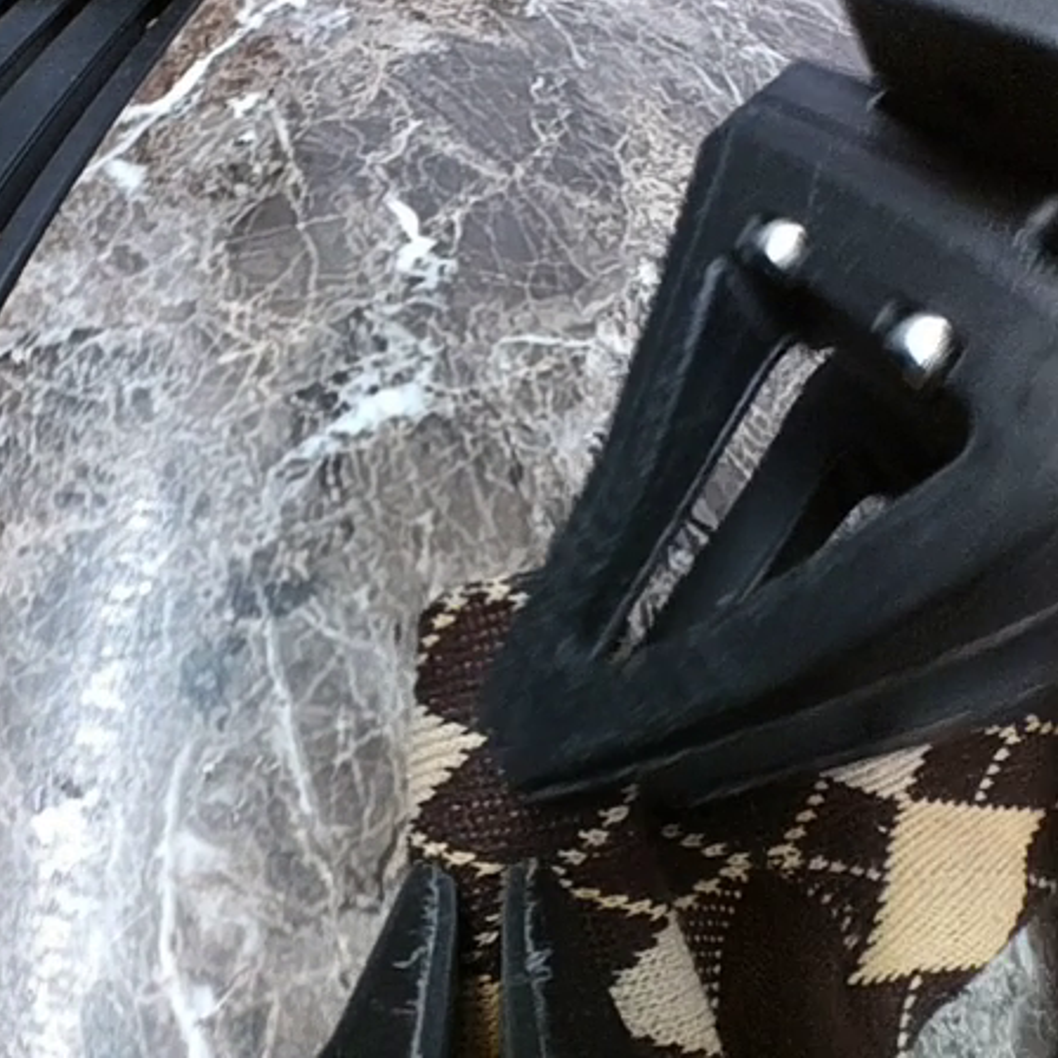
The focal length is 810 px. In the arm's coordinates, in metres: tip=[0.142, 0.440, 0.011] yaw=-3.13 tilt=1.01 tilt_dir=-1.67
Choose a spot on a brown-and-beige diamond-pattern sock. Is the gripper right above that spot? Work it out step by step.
Brown-and-beige diamond-pattern sock: at (877, 870)
Going straight down, the gripper lands at: (479, 903)
Error right in the image: about 0.064 m
Error up in the image: about 0.001 m
Image right, in the arm's axes = (cos(yaw), sin(yaw)) = (cos(-3.13), sin(-3.13)) = (-1.000, -0.012)
Image up, in the arm's axes = (-sin(yaw), cos(yaw)) = (0.012, -1.000)
Move = error right * image right + error up * image up = 0.064 * (-1.000, -0.012) + 0.001 * (0.012, -1.000) = (-0.064, -0.002) m
Goal = tip + move = (0.142, 0.440) + (-0.064, -0.002) = (0.078, 0.438) m
Length of the move = sqrt((-0.064)^2 + (-0.002)^2) = 0.064 m
Lined up (within 0.02 m)? 0.064 >= 0.02, so no
